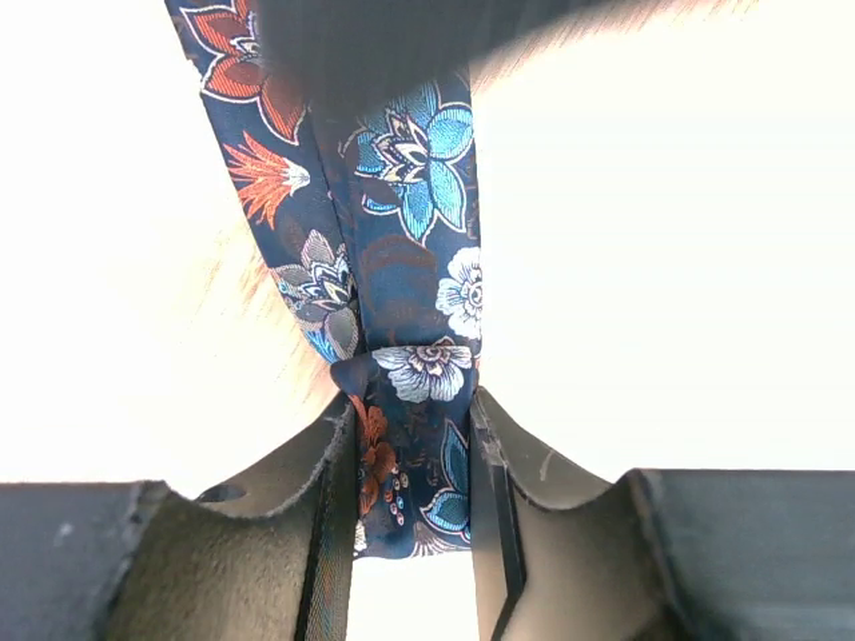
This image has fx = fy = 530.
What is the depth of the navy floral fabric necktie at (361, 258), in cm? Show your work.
Actual size ~ 5.2 cm
Endpoints: (280, 286), (477, 219)
Size in the image = sqrt((477 - 280)**2 + (286 - 219)**2) = 208 px
Distance = focal length * actual size / size in the image = 530 * 5.2 / 208 = 13.2 cm
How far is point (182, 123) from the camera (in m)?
0.13
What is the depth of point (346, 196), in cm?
12.4
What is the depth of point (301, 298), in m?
0.13
